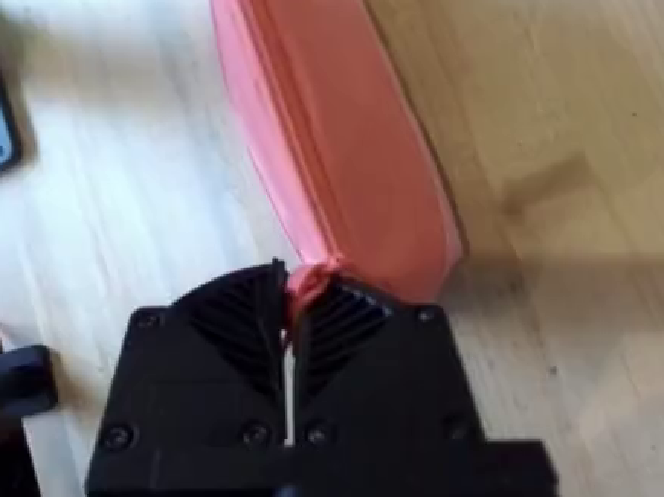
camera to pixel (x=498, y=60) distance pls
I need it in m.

I'd estimate 0.298 metres.

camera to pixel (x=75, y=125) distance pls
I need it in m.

I'd estimate 0.374 metres.

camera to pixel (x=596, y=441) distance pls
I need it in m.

I'd estimate 0.288 metres.

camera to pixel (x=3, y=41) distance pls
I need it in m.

I'd estimate 0.389 metres.

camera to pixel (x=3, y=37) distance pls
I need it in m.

I'd estimate 0.389 metres.

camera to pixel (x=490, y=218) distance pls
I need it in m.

I'd estimate 0.301 metres.

